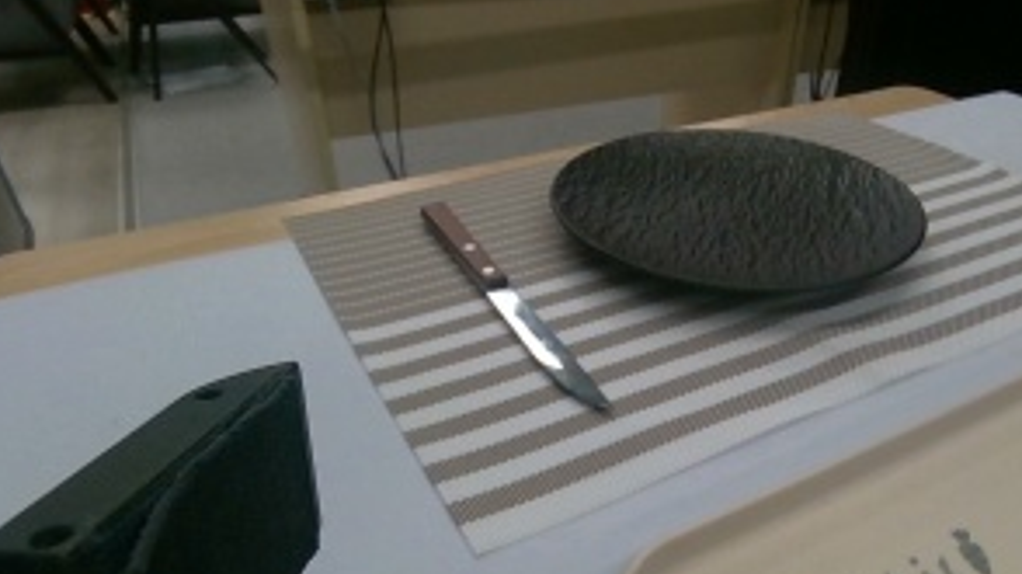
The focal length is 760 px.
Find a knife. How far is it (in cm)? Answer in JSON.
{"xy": [547, 349], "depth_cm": 33.9}
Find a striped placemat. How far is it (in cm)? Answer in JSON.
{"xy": [714, 367], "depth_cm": 33.5}
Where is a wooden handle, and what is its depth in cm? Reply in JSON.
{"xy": [450, 227], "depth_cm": 41.8}
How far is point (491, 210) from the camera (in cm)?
46.0
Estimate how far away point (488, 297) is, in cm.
37.6
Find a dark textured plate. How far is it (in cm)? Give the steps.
Position in the image: (749, 210)
Endpoints: (554, 200), (921, 222)
Span in the image = √((921 - 554)² + (222 - 200)²) = 368 px
Actual span ≈ 20.0 cm
Depth = focal length · actual span / span in the image = 760 · 20.0 / 368 = 41.3 cm
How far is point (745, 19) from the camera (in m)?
1.902
